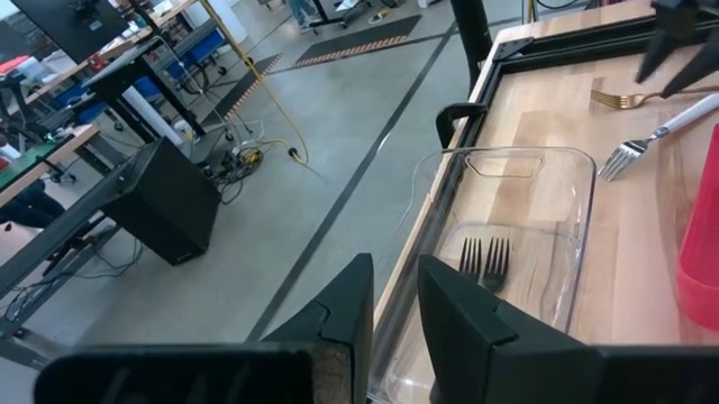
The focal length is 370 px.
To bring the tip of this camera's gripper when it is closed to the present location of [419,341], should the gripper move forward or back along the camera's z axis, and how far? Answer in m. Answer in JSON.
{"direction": "forward", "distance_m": 0.259}

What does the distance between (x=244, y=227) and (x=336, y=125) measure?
100.3 cm

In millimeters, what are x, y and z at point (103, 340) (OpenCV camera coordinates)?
(-1471, 770, 2046)

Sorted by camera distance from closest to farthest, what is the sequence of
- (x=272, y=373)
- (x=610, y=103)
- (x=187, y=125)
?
(x=272, y=373), (x=610, y=103), (x=187, y=125)

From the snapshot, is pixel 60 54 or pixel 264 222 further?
pixel 60 54

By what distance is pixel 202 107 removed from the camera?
12.123 ft

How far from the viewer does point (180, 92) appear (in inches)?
142.13

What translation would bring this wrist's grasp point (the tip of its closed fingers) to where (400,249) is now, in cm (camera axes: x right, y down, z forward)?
(3.7, 3.6, 34.3)

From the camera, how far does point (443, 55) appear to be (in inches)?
107.14

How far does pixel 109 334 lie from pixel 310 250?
4.262ft

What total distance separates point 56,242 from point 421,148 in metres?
2.123

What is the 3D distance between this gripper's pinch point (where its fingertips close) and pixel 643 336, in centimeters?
29.7

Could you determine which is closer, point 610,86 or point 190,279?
point 610,86

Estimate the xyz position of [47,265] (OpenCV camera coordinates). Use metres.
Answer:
(-2.222, 0.425, 2.539)

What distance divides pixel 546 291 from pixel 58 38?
292.5 centimetres

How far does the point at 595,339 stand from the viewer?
305mm

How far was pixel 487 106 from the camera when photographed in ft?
1.885

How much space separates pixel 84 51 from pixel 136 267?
144.3 centimetres

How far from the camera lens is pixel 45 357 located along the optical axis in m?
2.149

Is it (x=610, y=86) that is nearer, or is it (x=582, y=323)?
(x=582, y=323)

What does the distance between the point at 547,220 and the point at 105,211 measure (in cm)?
219.7

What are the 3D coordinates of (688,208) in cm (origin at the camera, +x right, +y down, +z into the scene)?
(31.3, 0.3, 34.6)

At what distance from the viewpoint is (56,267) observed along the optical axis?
2.454 metres

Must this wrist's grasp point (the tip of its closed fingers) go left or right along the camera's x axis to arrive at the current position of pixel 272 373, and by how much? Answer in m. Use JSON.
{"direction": "left", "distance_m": 0.019}

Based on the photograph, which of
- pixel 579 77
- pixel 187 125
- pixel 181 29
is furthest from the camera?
pixel 181 29

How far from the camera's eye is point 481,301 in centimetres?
7.4

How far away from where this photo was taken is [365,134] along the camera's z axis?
242.3 cm
